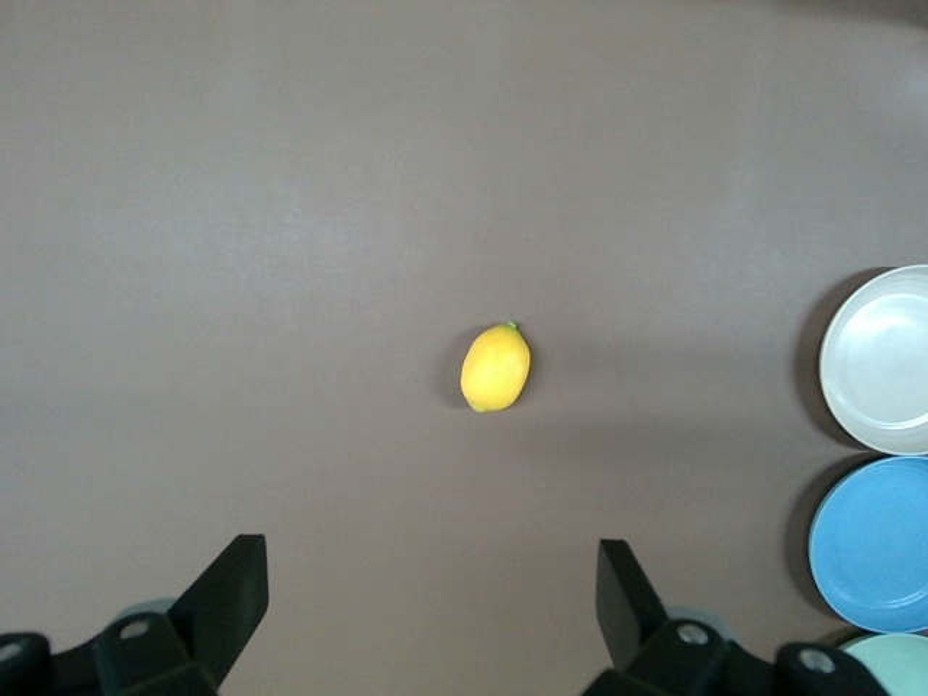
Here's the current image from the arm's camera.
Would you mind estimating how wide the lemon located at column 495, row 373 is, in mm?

Approx. 63 millimetres

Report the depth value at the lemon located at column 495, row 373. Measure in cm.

Approx. 53.4 centimetres

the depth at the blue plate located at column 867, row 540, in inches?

Approx. 24.3 inches

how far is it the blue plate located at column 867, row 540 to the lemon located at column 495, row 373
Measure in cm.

Approx. 46.5 centimetres

